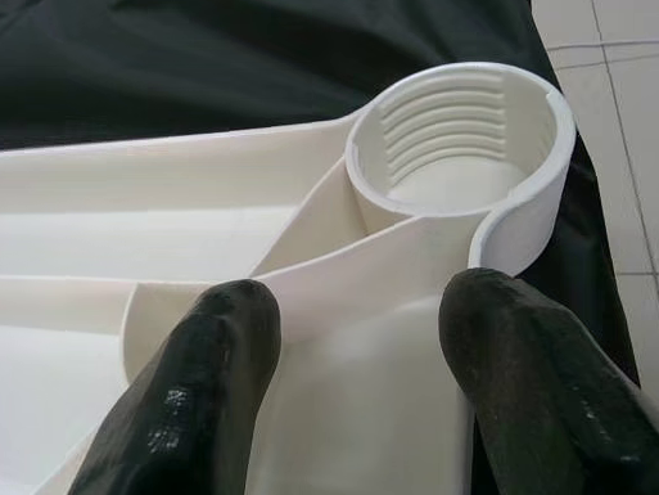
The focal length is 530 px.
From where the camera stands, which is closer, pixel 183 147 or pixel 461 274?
pixel 461 274

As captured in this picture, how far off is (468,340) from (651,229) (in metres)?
0.920

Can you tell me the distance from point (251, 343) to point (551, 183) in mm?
71

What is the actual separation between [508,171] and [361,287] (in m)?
0.061

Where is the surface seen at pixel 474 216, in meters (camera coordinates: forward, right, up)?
(0.113, 0.031, 0.007)

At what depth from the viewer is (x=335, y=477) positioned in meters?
0.105

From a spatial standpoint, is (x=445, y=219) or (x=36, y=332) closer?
(x=445, y=219)

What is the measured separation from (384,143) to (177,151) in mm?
76

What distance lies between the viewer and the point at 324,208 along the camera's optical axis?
5.63 inches

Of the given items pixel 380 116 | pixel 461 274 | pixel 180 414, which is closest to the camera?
pixel 180 414

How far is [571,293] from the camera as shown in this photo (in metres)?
0.131

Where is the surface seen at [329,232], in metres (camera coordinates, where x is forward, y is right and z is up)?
(0.143, 0.000, 0.004)

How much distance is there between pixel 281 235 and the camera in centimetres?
13.5

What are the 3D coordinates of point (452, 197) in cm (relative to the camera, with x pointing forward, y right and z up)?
(14.4, 3.3, 1.4)

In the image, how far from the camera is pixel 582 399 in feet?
0.200

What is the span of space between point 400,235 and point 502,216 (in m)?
0.022

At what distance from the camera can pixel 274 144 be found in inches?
6.54

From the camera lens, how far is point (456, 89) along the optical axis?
142mm

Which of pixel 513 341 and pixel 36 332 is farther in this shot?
pixel 36 332

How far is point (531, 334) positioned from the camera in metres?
0.071

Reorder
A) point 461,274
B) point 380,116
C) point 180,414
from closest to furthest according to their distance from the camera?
point 180,414, point 461,274, point 380,116

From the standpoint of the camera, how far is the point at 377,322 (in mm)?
123

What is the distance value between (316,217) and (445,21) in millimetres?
105
